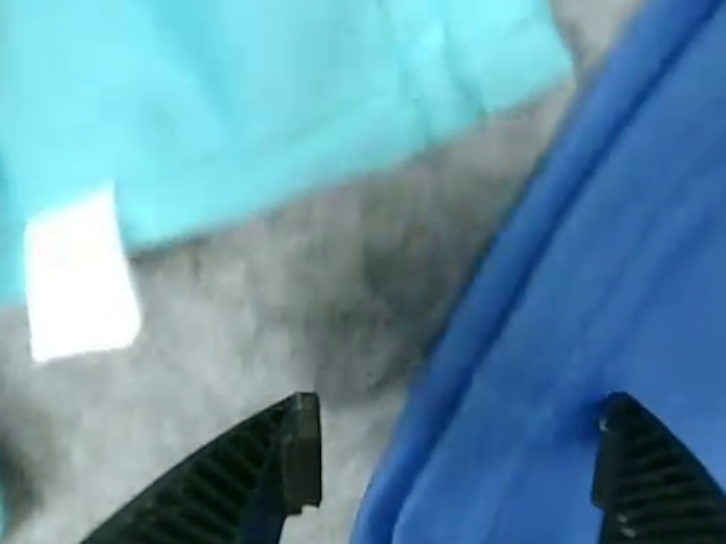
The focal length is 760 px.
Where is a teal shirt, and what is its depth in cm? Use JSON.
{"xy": [169, 35], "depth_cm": 9.2}
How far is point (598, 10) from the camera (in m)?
0.092
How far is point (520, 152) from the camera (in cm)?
10.2
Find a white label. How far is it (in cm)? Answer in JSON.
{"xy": [80, 286], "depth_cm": 9.8}
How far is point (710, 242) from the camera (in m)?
0.106
